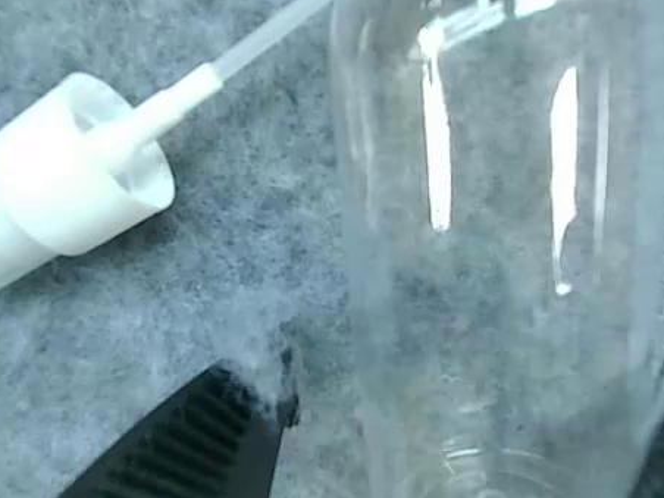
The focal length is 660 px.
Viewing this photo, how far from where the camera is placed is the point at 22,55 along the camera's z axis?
0.106 meters

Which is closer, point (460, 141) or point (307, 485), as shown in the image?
point (460, 141)

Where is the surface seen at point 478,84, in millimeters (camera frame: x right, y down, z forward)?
(22, -25, 102)

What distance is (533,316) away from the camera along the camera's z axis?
0.112 metres

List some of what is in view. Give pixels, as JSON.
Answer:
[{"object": "clear bottle", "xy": [498, 215]}]

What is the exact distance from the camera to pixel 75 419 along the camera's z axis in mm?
130

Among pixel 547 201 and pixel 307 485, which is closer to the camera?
pixel 547 201

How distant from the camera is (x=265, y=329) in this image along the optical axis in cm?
12.3

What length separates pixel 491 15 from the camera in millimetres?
97

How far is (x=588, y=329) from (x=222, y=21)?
0.079 meters

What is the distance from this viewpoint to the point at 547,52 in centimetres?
10.3

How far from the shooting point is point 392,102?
10.4 cm

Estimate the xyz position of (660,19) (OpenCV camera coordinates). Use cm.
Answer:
(5.1, -3.6, 10.4)

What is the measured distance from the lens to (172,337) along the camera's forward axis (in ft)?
0.406

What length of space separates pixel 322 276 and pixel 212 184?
0.084 feet

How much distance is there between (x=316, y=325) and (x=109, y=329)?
3.9 centimetres

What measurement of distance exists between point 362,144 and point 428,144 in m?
0.011
